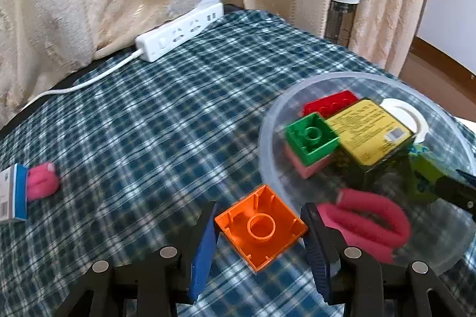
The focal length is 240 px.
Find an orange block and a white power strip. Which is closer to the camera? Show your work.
Orange block: pixel (260, 226), depth ≈ 10.3 cm
White power strip: pixel (180, 32), depth ≈ 35.1 cm
Compare the depths: 10.3 < 35.1
Answer: orange block
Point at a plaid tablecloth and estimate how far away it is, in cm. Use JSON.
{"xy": [167, 101], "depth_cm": 27.1}
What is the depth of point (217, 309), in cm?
13.4
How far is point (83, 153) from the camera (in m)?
0.22
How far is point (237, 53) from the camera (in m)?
0.34
